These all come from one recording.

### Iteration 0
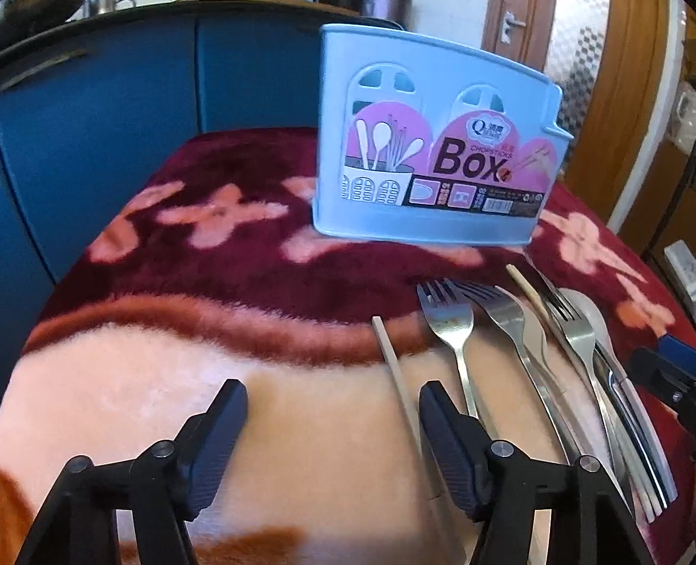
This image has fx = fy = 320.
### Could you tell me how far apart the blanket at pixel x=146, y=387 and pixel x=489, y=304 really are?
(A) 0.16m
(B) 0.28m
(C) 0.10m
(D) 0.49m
(A)


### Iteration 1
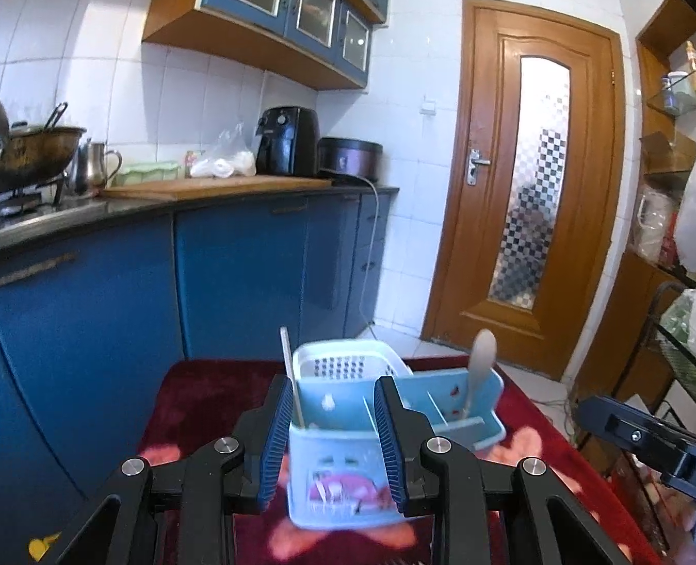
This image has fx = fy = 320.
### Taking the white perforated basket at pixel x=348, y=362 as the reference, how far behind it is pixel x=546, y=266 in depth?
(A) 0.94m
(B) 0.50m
(A)

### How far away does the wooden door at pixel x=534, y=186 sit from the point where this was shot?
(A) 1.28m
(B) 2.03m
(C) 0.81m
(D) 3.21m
(A)


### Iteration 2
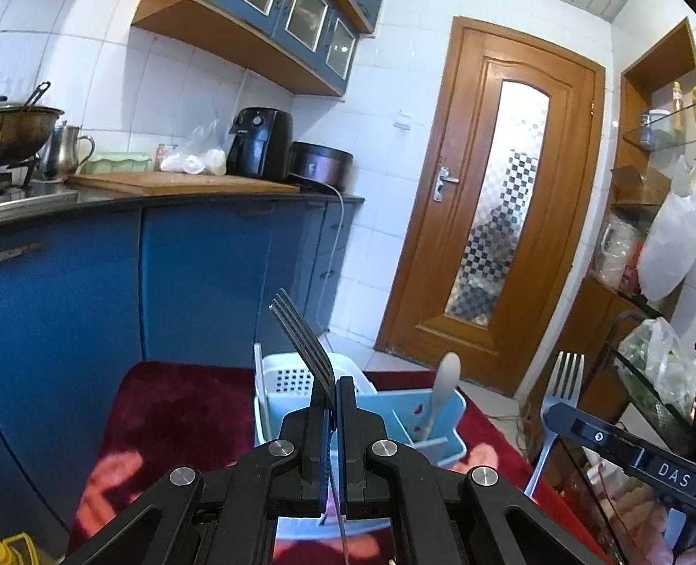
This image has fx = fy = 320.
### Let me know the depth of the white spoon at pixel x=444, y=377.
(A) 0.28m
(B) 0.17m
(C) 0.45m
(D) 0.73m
(A)

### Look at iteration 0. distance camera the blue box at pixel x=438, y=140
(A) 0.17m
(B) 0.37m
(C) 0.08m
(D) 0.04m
(A)


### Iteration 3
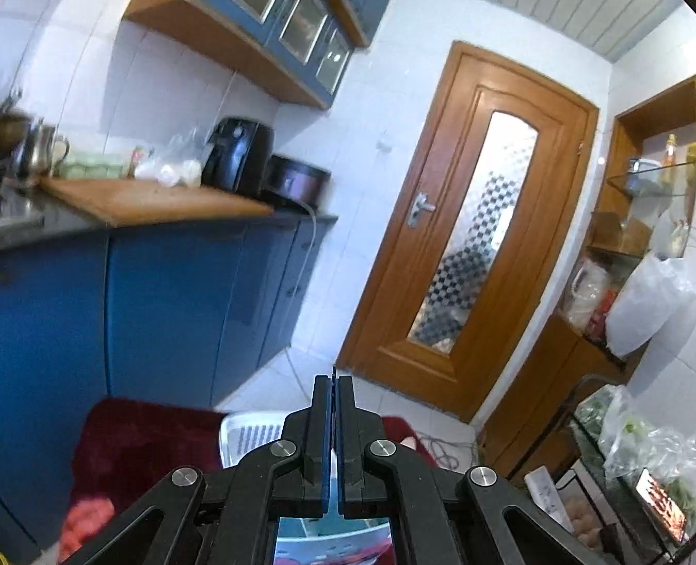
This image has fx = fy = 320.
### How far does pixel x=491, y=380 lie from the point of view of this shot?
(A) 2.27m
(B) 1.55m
(B)

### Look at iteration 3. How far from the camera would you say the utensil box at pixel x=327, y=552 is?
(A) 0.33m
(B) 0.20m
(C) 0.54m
(B)

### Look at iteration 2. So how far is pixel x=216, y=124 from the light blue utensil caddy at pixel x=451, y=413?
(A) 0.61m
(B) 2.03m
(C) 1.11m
(C)

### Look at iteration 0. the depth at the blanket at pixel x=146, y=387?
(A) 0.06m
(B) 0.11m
(B)

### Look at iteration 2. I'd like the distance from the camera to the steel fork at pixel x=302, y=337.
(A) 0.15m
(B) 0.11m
(B)

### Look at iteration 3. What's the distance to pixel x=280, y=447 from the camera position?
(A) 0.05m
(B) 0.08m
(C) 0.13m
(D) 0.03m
(B)

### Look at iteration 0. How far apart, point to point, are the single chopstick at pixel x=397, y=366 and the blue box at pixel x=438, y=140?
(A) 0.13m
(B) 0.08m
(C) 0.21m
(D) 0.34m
(A)

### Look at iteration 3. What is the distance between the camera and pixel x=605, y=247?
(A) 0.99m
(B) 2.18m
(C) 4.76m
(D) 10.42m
(A)

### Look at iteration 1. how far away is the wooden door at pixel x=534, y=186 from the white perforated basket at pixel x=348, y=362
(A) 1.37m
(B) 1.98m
(A)

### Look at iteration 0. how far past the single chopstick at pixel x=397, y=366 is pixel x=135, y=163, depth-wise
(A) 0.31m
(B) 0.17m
(A)

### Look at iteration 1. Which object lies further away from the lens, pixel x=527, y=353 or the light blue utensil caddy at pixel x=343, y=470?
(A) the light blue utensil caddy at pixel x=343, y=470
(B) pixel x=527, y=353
(B)

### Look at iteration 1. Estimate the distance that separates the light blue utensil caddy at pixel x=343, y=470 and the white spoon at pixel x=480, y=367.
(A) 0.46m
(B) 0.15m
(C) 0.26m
(B)

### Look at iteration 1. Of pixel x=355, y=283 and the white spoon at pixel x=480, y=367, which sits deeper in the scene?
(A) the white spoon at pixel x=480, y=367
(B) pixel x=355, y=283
(B)

